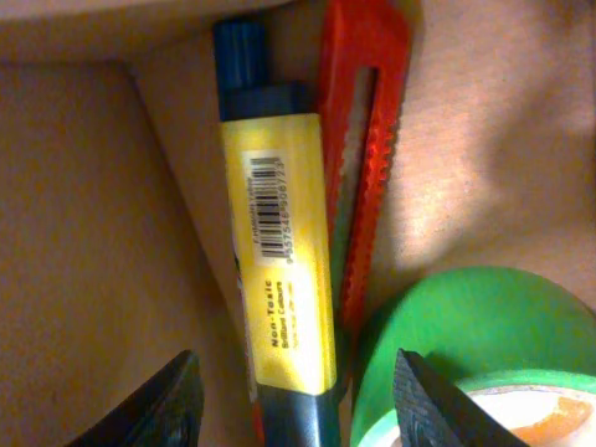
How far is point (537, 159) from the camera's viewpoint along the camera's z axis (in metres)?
0.119

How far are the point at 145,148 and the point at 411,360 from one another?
3.93 inches

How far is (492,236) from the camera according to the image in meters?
0.130

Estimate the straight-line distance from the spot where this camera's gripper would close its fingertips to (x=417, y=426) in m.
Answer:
0.029

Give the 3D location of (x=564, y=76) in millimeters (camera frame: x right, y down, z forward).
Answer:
(74, -41, 110)

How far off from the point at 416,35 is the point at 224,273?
0.100m

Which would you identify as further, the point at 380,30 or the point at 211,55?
the point at 211,55

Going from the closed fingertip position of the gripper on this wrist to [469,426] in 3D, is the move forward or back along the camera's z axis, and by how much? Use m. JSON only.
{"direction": "back", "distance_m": 0.034}

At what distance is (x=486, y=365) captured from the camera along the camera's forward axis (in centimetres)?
9.5

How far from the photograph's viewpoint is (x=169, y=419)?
72mm

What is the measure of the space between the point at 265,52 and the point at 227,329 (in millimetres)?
100

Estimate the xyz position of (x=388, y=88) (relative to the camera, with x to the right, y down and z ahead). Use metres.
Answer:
(0.025, -0.037, 0.110)

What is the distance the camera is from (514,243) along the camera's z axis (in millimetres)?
130

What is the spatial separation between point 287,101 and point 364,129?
3.4cm

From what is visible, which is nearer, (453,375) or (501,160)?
(453,375)

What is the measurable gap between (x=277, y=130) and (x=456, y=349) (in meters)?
0.071

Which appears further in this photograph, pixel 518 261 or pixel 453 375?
pixel 518 261

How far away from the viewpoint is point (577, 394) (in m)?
0.091

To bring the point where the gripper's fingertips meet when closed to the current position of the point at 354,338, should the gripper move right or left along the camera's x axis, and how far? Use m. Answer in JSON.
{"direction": "right", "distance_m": 0.019}

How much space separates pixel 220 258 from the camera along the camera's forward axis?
14.7 centimetres

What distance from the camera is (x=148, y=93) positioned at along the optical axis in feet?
0.421

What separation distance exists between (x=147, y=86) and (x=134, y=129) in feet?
0.049

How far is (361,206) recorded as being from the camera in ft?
0.405

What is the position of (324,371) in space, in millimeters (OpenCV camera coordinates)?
(7, 41, 111)

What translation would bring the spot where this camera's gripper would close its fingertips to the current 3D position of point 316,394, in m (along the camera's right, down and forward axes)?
(0.005, 0.013, 0.016)
